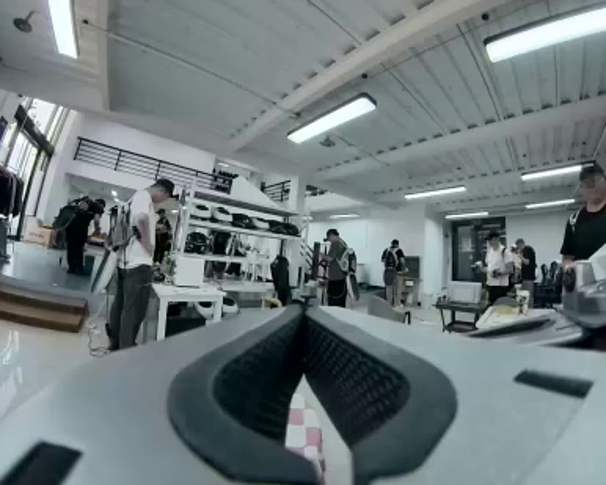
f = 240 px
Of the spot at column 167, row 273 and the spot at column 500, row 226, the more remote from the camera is the spot at column 500, row 226.
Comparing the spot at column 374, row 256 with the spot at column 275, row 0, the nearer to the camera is the spot at column 275, row 0.
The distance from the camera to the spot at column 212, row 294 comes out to 2.05 m.
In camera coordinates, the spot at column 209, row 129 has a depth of 3.26 m.
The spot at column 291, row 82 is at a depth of 2.09 m.
